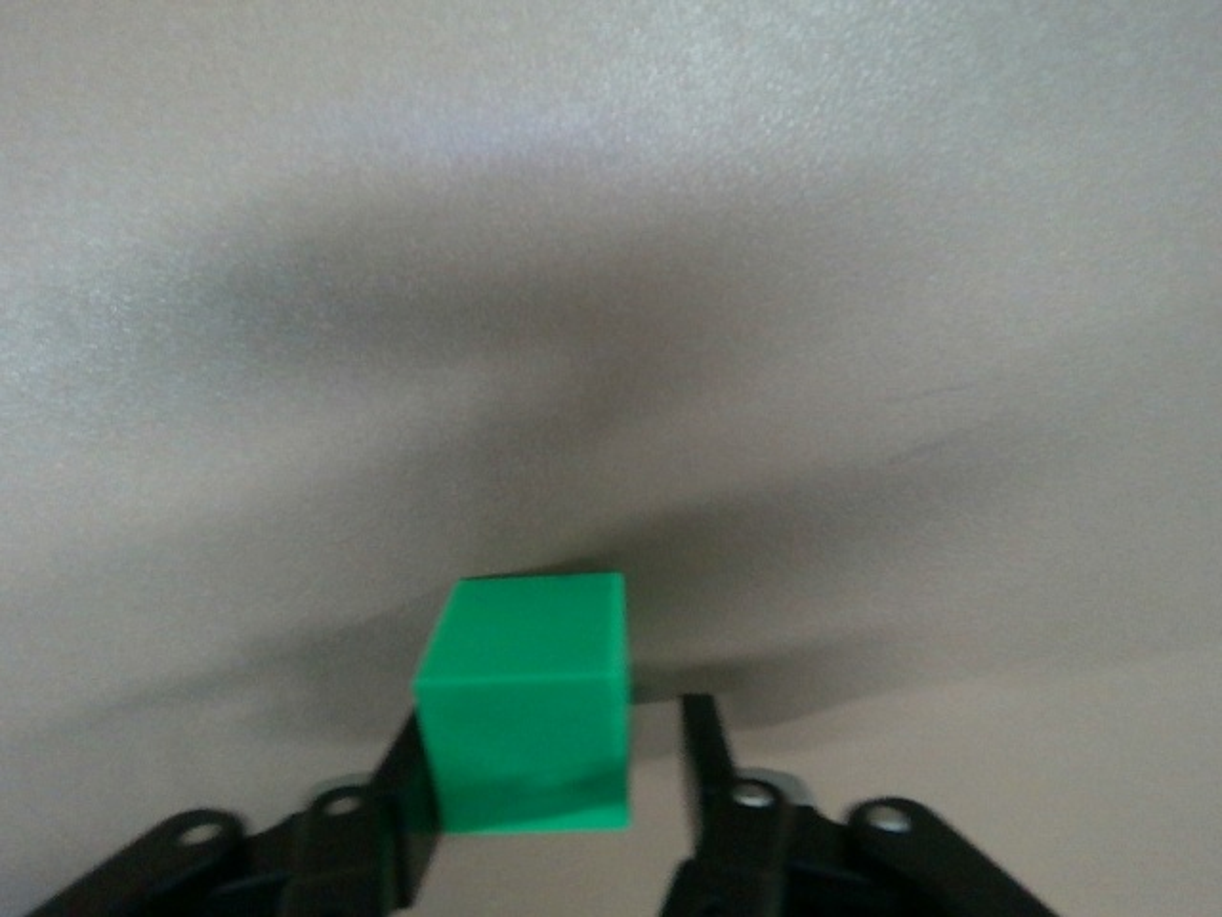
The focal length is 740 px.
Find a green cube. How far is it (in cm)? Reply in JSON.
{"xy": [524, 669], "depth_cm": 12.2}
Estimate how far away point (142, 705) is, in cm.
16.9
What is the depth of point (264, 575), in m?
0.156
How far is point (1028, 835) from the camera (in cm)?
17.7
